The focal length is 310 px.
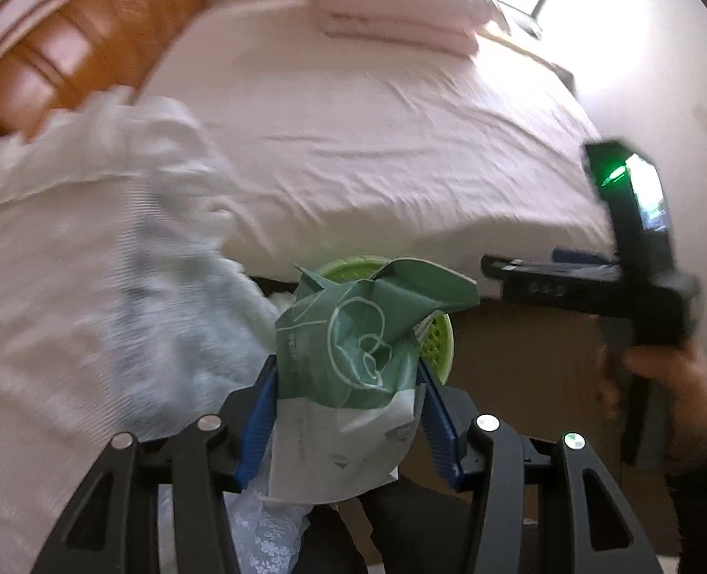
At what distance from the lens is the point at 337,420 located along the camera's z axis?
87 millimetres

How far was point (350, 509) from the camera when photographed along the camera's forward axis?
0.782m

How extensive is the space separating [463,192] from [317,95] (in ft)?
1.447

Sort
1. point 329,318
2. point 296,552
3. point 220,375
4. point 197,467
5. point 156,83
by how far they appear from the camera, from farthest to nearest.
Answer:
point 156,83, point 296,552, point 220,375, point 329,318, point 197,467

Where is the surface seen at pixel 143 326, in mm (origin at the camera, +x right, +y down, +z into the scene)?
(-136, 25, 163)

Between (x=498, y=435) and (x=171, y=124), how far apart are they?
0.900 ft

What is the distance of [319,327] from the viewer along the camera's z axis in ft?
0.296

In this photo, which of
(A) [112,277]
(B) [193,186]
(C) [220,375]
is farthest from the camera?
(C) [220,375]

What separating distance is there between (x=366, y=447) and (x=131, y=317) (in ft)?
0.523

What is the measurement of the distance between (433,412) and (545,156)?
3.283ft

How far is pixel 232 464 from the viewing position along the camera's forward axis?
0.062m

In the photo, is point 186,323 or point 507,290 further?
point 186,323

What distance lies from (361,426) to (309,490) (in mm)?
48

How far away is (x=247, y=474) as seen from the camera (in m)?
0.065

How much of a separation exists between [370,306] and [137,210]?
17.6cm

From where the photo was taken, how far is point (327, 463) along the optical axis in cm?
9.5

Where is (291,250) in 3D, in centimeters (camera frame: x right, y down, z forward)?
(-11.2, -6.6, 54.6)

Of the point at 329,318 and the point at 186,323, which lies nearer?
the point at 329,318

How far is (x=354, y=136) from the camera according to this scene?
63.5 cm

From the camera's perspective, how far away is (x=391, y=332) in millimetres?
88

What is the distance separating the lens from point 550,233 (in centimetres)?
64.8

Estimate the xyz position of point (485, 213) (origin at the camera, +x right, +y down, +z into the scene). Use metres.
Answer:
(0.282, -0.157, 0.598)

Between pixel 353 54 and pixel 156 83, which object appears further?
pixel 353 54
